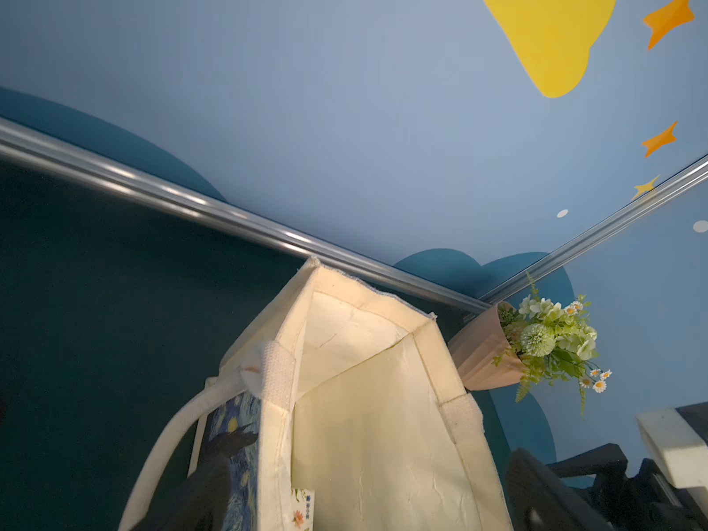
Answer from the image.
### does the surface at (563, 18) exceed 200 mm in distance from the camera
yes

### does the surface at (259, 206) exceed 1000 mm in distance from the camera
no

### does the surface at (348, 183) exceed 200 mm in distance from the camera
yes

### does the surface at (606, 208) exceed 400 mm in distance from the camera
yes

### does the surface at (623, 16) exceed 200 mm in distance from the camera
yes

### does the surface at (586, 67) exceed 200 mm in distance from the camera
yes

